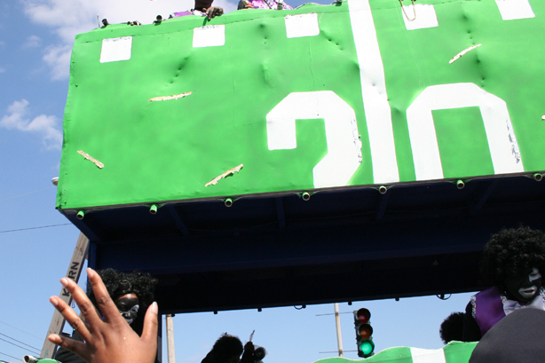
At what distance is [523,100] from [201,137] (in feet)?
11.2

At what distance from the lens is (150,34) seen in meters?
6.26

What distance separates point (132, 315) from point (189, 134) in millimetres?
2242

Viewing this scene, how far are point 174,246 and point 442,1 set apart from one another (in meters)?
4.22

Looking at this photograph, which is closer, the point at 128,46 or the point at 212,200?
the point at 212,200

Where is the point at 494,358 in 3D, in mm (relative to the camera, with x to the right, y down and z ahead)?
(761, 607, 1826)

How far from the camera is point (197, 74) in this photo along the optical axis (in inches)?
235

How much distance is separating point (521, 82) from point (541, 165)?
991 millimetres

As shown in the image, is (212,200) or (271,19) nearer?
(212,200)

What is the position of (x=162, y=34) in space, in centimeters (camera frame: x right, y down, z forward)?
(-132, -177, 625)

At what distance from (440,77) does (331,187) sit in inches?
69.6

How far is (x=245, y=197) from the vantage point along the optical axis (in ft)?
17.4

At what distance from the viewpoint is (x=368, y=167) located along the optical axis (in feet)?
17.5

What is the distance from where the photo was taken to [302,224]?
586cm

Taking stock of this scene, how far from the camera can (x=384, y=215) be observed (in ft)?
19.2

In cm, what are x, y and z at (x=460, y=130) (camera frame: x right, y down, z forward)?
(193, -53, 552)

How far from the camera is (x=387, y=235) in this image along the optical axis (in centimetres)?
584

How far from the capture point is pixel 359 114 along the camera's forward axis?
221 inches

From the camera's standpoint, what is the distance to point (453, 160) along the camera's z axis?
536 centimetres

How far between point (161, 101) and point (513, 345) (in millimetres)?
4740
